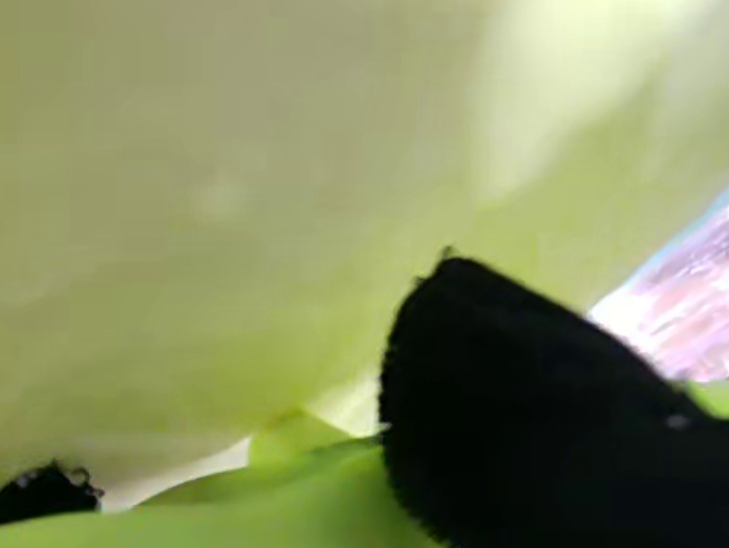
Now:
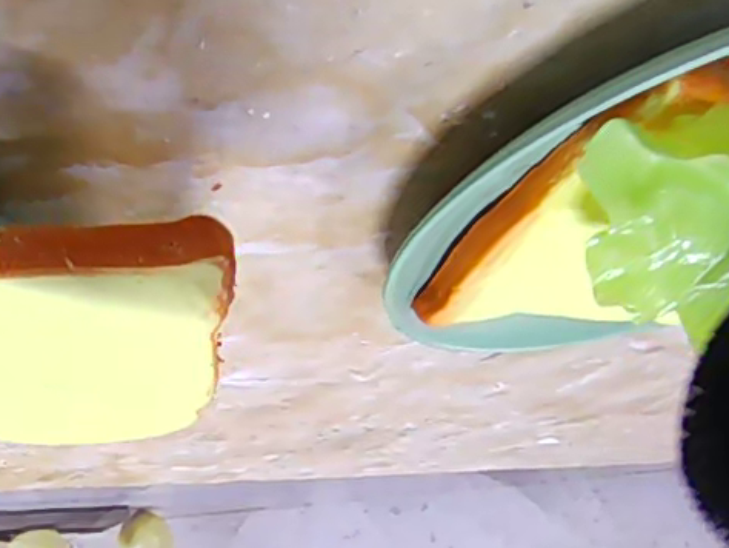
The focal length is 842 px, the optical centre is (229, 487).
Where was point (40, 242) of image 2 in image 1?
out of view
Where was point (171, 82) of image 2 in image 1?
out of view
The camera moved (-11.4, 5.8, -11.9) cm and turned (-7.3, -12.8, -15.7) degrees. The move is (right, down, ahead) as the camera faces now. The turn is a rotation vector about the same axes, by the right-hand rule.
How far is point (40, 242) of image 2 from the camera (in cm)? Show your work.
In image 1: out of view, so can't triangulate
Depth ≈ 17.6 cm
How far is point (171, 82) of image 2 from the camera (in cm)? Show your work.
In image 1: out of view, so can't triangulate
Depth ≈ 17.8 cm
